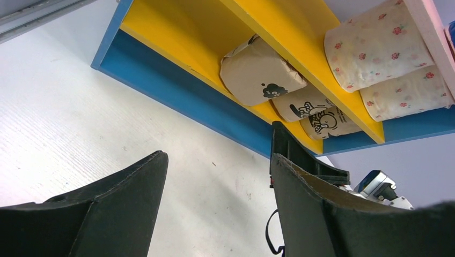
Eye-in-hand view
As seen from the camera, a string stretched from the tan paper towel roll @ (375, 45) to the gripper would run in which direction, left or right?

Left

Suppose the image is mirrored so that its left and right trade places. Is the tan paper-wrapped roll @ (329, 122) then on the right or left side?

Left

Suppose the image is mirrored across its horizontal midline. Is the tan paper towel roll @ (375, 45) then left or right of centre?

Right

If rows were numbered upward starting from the bottom edge, which of the tan paper-wrapped roll @ (329, 122) or the tan paper towel roll @ (375, 45) would be in a lower-numbered row?

The tan paper-wrapped roll

Would a depth camera at this viewpoint give the tan paper-wrapped roll @ (329, 122) a greater depth reading than the tan paper towel roll @ (375, 45)?

Yes

For a narrow frame that holds only half the photo, right or left, which half should go in so the tan paper-wrapped roll @ (329, 122) is excluded?

Left

